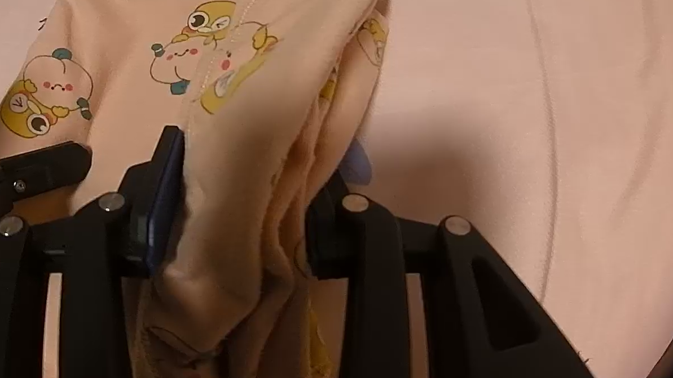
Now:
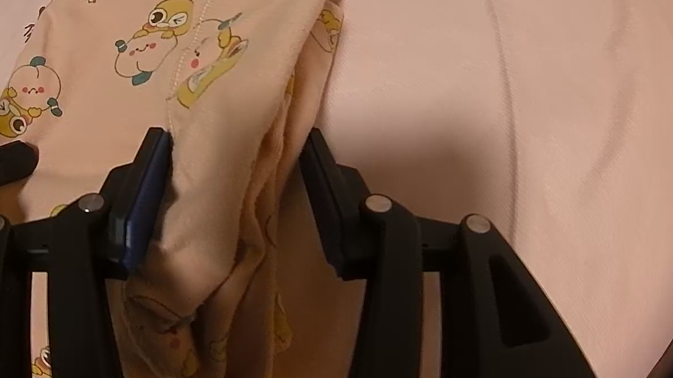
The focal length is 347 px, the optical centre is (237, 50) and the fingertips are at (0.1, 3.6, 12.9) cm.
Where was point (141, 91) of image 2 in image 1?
[181, 100]
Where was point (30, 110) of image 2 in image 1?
[54, 108]
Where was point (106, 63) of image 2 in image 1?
[141, 67]
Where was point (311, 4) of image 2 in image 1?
[352, 8]
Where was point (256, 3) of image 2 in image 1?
[297, 5]
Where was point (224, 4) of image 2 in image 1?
[266, 7]
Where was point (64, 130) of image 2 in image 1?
[98, 135]
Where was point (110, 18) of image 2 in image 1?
[146, 18]
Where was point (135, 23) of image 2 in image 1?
[174, 26]
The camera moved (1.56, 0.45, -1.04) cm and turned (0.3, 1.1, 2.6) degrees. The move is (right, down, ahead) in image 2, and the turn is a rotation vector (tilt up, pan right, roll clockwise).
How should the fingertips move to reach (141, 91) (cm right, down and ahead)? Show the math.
Match in image 1: (181, 100)
Lens distortion: small
With the camera's turn undone = (181, 100) rotated by (-0.3, -1.1, -2.6) degrees = (176, 105)
Disparity in x = 176 - 141 = 35 px
Pixels from centre = 176 - 237 = -61 px
Depth = (focal length * move right - pixels from centre * move ahead) / disparity = (347 * 1.56 - (-61) * (-1.04)) / 35 = (541.32 - 63.44) / 35 = 477.88 / 35 = 13.7 cm
Right of the camera = (x - centre x) * depth / focal length = (141 - 237) * 13.7 / 347 = -3.8 cm
Down from the camera = (y - centre y) * depth / focal length = (91 - 50) * 13.7 / 347 = 1.6 cm
From the fingertips = (right, down, depth) - fingertips = (-3.8, 1.6, 13.7) - (0.1, 3.6, 12.9) = (-3.9, -2.0, 0.8) cm
Would the fingertips close on that exact spot? maybe
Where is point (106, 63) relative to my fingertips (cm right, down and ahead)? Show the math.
Match in image 1: (141, 67)
Lens distortion: too large to triangulate
Depth ≈ 16.0 cm
Right of the camera ≈ -6.4 cm
Down from the camera ≈ 0.7 cm
From the fingertips = (right, down, depth) - fingertips = (-6.4, 0.7, 16.0) - (0.1, 3.6, 12.9) = (-6.5, -2.9, 3.1) cm
Would the fingertips close on that exact spot? no
